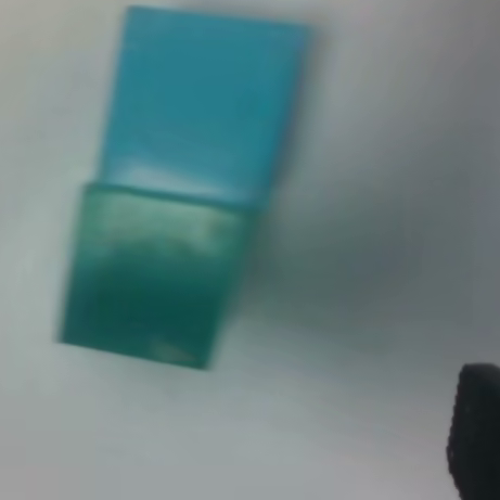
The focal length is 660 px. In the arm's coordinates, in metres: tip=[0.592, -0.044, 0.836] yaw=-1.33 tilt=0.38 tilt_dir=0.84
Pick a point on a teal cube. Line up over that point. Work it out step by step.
Teal cube: pixel (149, 278)
Going straight down, the gripper lands at: (206, 353)
Offset right in the image ≈ -0.014 m
Offset up in the image ≈ 0.018 m
Image right, in the arm's axes = (cos(yaw), sin(yaw)) = (cos(-1.33), sin(-1.33)) = (0.238, -0.971)
Image up, in the arm's axes = (-sin(yaw), cos(yaw)) = (0.971, 0.238)
Move = offset right × image right + offset up × image up = -0.014 × (0.238, -0.971) + 0.018 × (0.971, 0.238) = (0.014, 0.018) m
Target = tip + move = (0.592, -0.044) + (0.014, 0.018) = (0.606, -0.026) m
Length of the move = √(0.014² + 0.018²) = 0.023 m
Already lined up (within 0.02 m)? 0.023 ≥ 0.02, so no
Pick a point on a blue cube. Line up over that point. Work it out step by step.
Blue cube: pixel (204, 94)
Going straight down, the gripper lands at: (206, 353)
Offset right in the image ≈ -0.002 m
Offset up in the image ≈ 0.060 m
Image right, in the arm's axes = (cos(yaw), sin(yaw)) = (cos(-1.33), sin(-1.33)) = (0.238, -0.971)
Image up, in the arm's axes = (-sin(yaw), cos(yaw)) = (0.971, 0.238)
Move = offset right × image right + offset up × image up = -0.002 × (0.238, -0.971) + 0.060 × (0.971, 0.238) = (0.058, 0.016) m
Target = tip + move = (0.592, -0.044) + (0.058, 0.016) = (0.650, -0.028) m
Length of the move = √(0.058² + 0.016²) = 0.060 m
Already lined up (within 0.02 m)? 0.060 ≥ 0.02, so no
